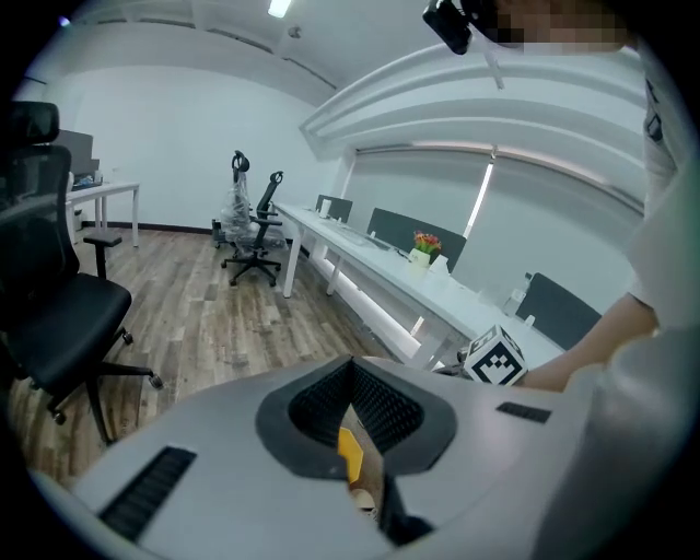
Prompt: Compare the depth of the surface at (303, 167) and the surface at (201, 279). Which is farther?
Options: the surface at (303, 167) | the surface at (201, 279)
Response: the surface at (303, 167)

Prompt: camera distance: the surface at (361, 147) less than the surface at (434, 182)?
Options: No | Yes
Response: No

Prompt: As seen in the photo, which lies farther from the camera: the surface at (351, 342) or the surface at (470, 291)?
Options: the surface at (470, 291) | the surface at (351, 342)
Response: the surface at (351, 342)

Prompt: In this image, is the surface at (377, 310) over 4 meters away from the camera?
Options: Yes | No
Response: No

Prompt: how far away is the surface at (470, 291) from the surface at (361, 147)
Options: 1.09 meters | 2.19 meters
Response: 2.19 meters

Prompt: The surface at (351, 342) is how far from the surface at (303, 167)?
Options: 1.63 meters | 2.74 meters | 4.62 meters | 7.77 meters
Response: 2.74 meters

